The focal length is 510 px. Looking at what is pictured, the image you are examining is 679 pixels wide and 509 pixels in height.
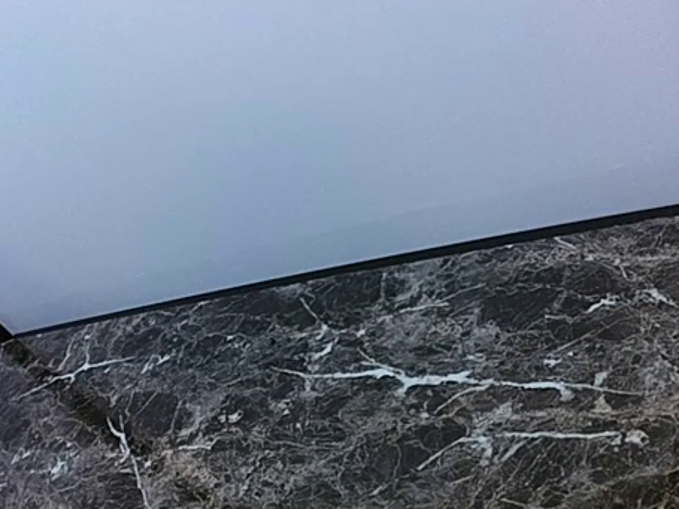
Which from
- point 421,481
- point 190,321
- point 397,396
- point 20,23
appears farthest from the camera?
point 190,321

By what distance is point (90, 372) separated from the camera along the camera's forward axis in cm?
62.7

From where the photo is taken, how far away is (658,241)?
1.313 ft

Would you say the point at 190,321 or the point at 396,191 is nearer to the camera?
the point at 396,191

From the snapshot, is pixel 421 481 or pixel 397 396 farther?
pixel 397 396

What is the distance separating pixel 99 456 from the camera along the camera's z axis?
0.499 m

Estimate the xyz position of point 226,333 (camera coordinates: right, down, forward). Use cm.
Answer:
(-12.7, 8.7, 55.8)

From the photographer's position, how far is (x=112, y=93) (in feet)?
1.580

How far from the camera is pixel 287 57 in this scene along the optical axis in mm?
431

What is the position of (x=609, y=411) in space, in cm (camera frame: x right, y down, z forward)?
(19.1, 10.9, 31.5)

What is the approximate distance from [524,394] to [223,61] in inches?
15.12

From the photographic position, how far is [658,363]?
322 millimetres

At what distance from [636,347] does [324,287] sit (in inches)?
12.57

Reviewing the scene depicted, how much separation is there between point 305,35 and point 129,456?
1.467 feet

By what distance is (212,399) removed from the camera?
49.1 cm

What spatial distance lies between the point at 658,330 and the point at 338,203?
0.328m

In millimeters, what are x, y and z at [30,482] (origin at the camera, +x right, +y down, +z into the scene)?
(-389, 274, 513)

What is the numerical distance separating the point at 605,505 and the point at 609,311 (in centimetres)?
16.4

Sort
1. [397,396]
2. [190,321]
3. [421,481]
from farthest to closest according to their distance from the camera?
1. [190,321]
2. [397,396]
3. [421,481]

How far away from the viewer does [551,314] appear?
1.307ft

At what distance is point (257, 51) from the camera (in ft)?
1.412

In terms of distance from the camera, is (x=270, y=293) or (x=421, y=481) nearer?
(x=421, y=481)

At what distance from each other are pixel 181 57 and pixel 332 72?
0.145 m
